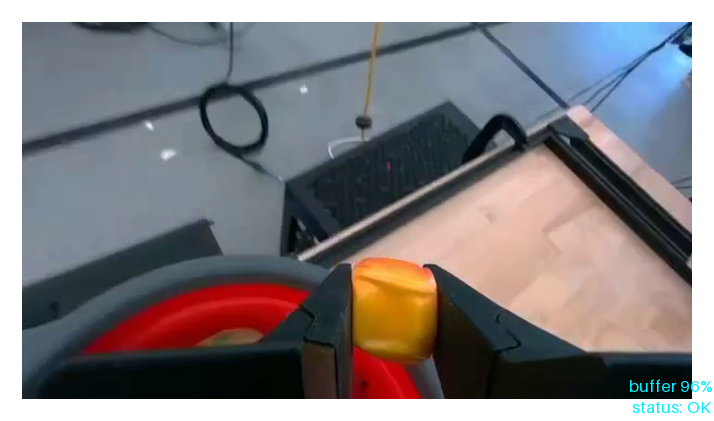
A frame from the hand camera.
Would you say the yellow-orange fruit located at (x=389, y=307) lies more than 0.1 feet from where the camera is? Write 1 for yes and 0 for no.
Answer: 1
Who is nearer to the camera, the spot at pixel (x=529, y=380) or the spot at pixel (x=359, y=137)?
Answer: spot at pixel (x=529, y=380)
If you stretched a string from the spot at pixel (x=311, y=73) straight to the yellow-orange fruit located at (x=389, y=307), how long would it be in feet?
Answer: 6.5
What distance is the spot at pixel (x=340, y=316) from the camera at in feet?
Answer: 0.2
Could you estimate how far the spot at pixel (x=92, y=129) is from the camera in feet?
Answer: 4.6
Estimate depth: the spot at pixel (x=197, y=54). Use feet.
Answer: 5.8
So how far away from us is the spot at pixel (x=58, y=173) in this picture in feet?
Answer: 4.2
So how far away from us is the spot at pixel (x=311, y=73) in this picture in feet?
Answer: 6.2
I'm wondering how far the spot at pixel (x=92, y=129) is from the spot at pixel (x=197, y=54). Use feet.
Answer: 2.1
